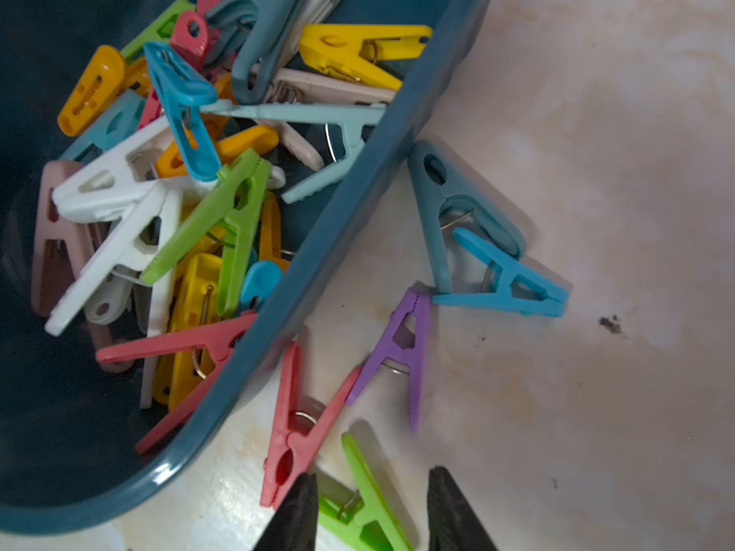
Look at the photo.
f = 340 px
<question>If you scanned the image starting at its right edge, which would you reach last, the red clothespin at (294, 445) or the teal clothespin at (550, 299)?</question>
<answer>The red clothespin</answer>
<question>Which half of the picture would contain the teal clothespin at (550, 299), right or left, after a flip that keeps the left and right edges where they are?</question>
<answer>Right</answer>
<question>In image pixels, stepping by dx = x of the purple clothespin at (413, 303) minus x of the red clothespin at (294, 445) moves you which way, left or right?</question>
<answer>Right</answer>
